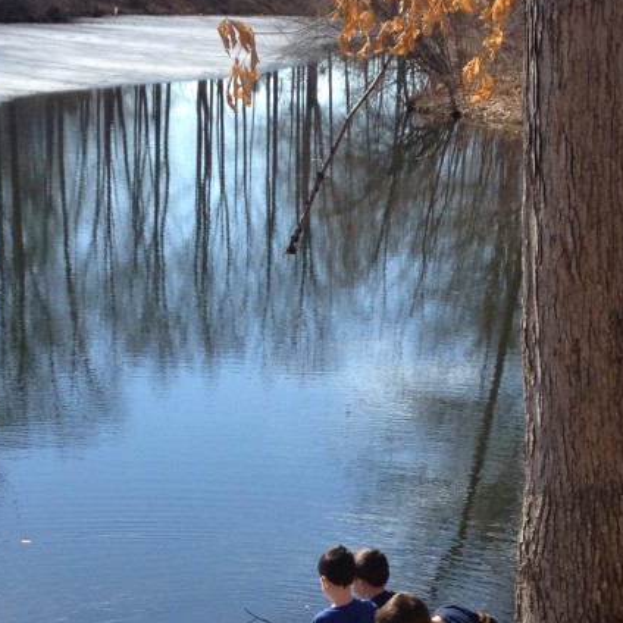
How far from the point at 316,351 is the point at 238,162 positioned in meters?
15.9

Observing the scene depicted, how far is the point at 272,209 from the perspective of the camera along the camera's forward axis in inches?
1089

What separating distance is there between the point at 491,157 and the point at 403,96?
287 centimetres

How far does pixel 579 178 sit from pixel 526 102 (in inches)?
12.5

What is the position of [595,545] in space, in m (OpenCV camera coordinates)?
(0.87, 0.72, 4.97)

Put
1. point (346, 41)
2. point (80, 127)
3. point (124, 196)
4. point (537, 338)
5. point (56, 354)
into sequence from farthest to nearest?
point (80, 127) > point (124, 196) > point (56, 354) > point (346, 41) > point (537, 338)

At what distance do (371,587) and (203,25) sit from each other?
64.9 m

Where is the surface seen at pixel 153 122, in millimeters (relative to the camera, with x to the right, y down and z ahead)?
(-3622, -4331, 39144)

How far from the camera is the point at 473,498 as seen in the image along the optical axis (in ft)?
42.7

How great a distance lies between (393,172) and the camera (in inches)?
1307

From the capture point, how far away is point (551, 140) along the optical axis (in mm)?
4955

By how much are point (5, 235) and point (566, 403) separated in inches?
782

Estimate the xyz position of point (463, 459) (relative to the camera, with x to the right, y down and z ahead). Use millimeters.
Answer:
(1314, 1273, 14110)

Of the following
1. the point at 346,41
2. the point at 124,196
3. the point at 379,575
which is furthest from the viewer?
the point at 124,196

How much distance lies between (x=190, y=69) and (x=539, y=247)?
47.5 meters

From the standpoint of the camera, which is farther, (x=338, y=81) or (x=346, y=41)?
(x=338, y=81)

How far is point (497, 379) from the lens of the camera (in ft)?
55.9

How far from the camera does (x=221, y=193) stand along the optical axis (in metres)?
29.3

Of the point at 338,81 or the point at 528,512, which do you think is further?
the point at 338,81

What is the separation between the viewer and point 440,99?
4337cm

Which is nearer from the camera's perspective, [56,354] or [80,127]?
[56,354]

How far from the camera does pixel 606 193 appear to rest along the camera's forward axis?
4893 millimetres

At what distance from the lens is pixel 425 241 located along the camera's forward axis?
25.1m
